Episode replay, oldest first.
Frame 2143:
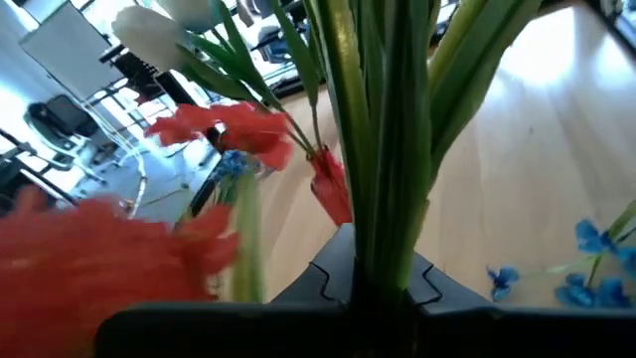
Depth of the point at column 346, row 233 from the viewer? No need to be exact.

4 inches

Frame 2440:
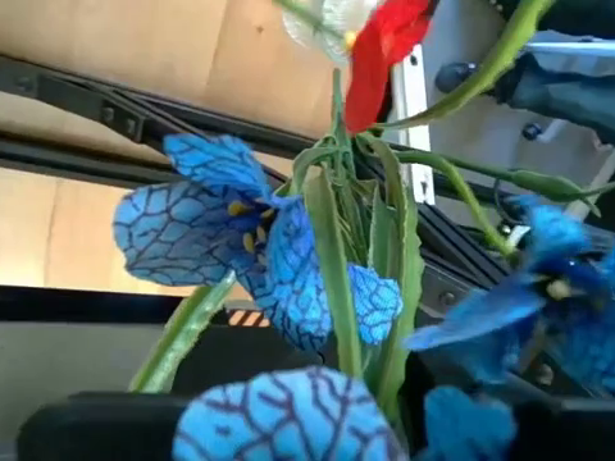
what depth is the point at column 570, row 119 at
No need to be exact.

39 inches

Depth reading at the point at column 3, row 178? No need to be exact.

13 inches

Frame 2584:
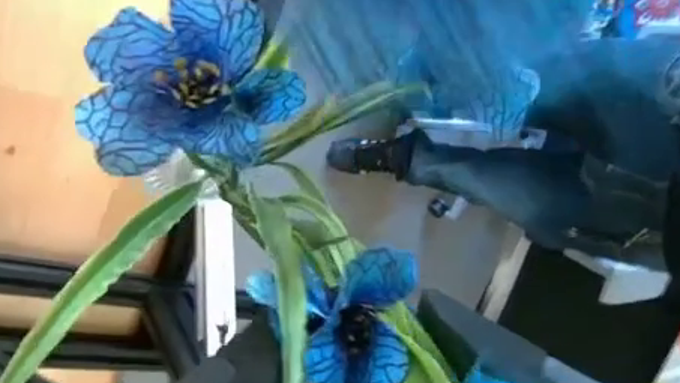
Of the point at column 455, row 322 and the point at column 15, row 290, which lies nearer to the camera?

the point at column 455, row 322

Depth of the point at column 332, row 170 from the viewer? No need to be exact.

54 inches

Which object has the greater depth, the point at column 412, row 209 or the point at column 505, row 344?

the point at column 412, row 209

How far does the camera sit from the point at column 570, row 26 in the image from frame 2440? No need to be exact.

36 inches

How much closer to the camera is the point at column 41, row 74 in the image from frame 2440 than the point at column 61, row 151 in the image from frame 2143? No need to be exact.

139 inches

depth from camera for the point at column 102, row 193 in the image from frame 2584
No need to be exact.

13 inches

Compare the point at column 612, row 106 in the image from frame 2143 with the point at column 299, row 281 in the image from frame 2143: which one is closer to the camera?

the point at column 299, row 281 in the image from frame 2143

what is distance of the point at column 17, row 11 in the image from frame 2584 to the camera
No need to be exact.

11 inches

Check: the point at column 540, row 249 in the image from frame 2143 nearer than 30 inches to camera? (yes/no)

yes

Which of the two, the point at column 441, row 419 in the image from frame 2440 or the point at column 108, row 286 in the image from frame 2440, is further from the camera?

the point at column 108, row 286 in the image from frame 2440

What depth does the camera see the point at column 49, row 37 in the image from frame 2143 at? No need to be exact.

129 inches

